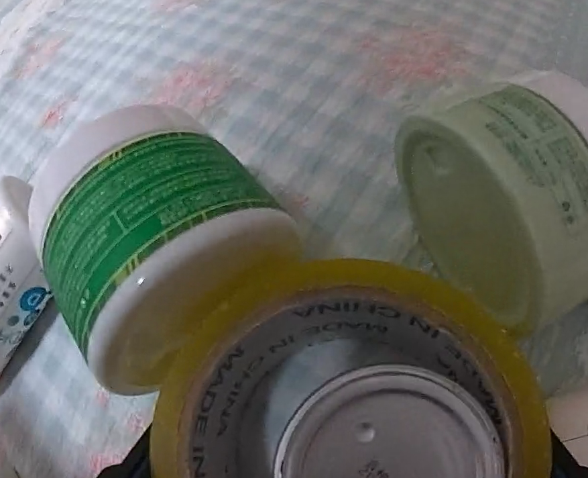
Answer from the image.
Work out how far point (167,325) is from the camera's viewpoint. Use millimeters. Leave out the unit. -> 90
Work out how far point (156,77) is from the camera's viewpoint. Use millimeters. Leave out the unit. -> 190
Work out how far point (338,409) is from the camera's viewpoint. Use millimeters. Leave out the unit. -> 81
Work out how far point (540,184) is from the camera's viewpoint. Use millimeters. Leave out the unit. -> 71
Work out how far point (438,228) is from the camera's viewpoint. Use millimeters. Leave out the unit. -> 111
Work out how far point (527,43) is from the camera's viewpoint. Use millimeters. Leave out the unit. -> 164
